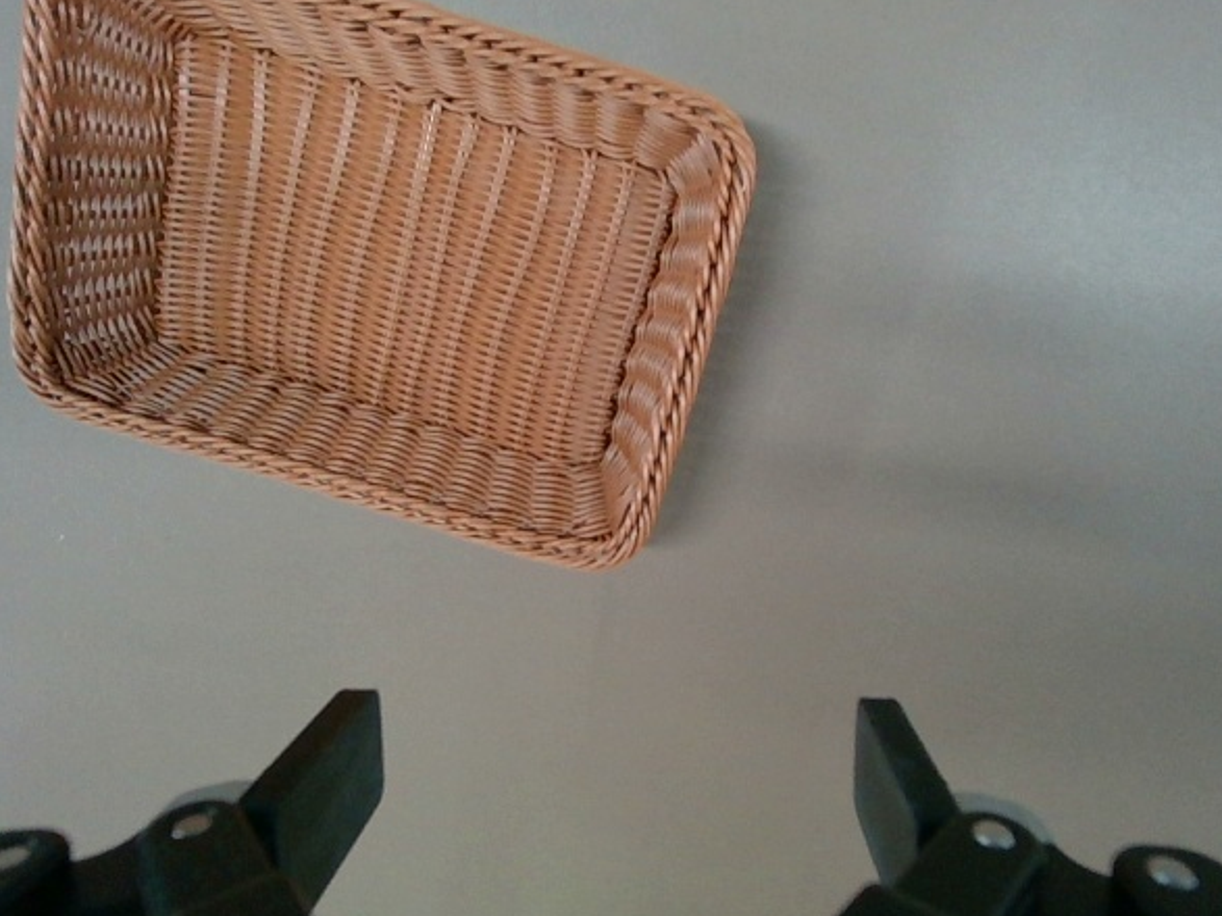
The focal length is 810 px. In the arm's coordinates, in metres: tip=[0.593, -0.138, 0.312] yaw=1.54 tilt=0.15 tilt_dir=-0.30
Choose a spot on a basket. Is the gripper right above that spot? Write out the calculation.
Basket: at (361, 244)
Going straight down, the gripper lands at: (670, 440)
Gap right in the image ~ -0.172 m
Gap up in the image ~ 0.102 m
Image right, in the arm's axes = (cos(yaw), sin(yaw)) = (cos(1.54), sin(1.54)) = (0.031, 1.000)
Image up, in the arm's axes = (-sin(yaw), cos(yaw)) = (-1.000, 0.031)
Move = gap right * image right + gap up * image up = -0.172 * (0.031, 1.000) + 0.102 * (-1.000, 0.031) = (-0.107, -0.169) m
New position = tip + move = (0.593, -0.138) + (-0.107, -0.169) = (0.486, -0.307) m
Distance to move = sqrt((-0.107)**2 + (-0.169)**2) = 0.200 m
Lined up (within 0.02 m)? 0.200 >= 0.02, so no
